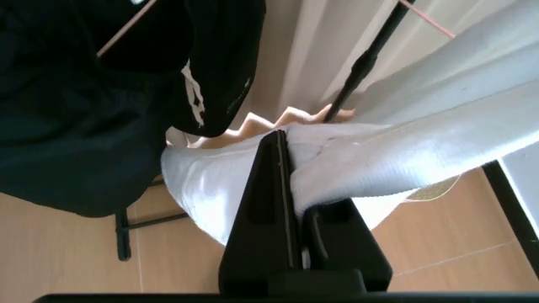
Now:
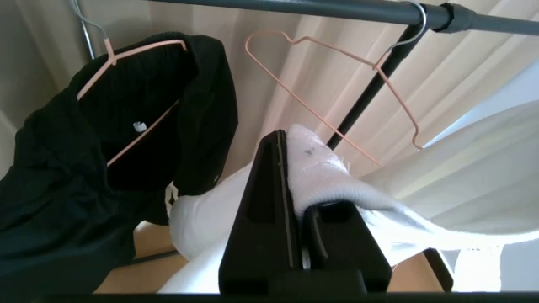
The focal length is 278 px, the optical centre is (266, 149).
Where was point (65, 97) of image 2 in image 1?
out of view
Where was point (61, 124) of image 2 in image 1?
out of view
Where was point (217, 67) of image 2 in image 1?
out of view
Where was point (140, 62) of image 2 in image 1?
out of view
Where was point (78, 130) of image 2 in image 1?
out of view
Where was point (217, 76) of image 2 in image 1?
out of view
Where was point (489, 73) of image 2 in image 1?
out of view
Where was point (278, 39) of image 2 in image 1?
out of view
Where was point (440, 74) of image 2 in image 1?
out of view
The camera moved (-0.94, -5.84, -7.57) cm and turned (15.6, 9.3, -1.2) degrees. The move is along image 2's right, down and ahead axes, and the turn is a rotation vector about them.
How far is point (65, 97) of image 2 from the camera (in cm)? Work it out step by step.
Same point in image 1: out of view, so can't triangulate
Depth ≈ 28.8 cm
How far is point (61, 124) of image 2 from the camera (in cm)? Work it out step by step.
Same point in image 1: out of view, so can't triangulate
Depth ≈ 28.7 cm
